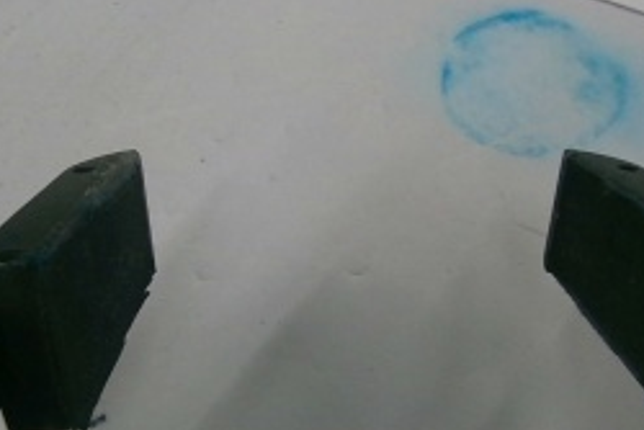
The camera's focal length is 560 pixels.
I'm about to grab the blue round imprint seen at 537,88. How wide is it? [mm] 46 millimeters
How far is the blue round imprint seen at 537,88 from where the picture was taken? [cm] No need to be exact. 14 centimeters
